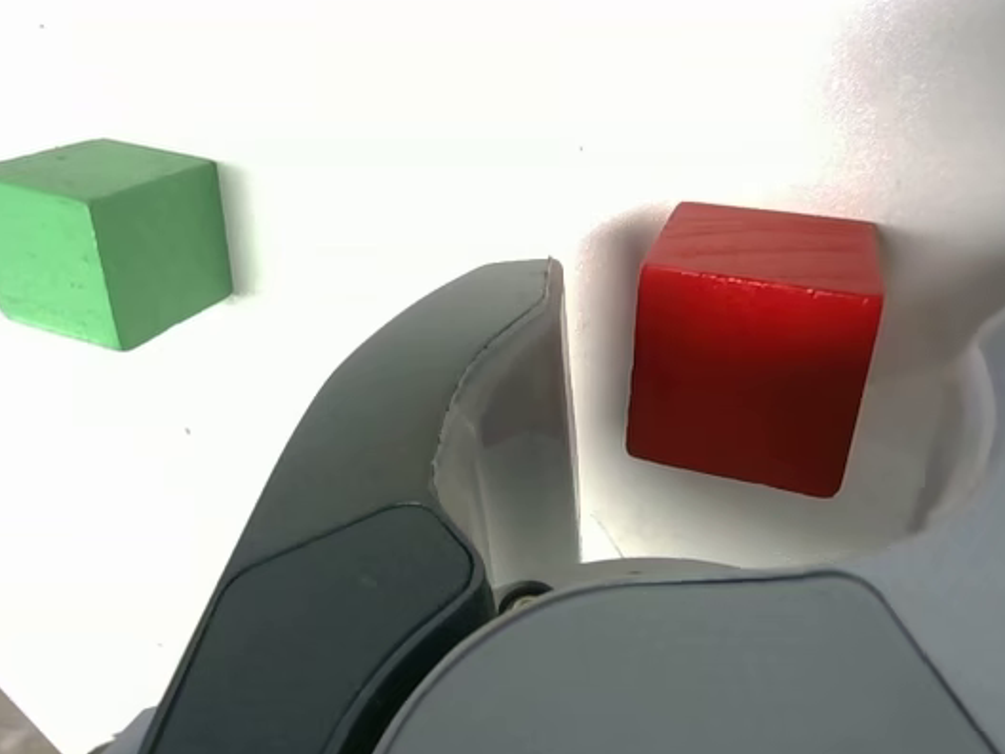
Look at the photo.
The small red solid cube at pixel <752, 343> width?
Approx. 1.6 in
How far is the small red solid cube at pixel <752, 343> from where the picture was taken?
Approx. 4.9 in
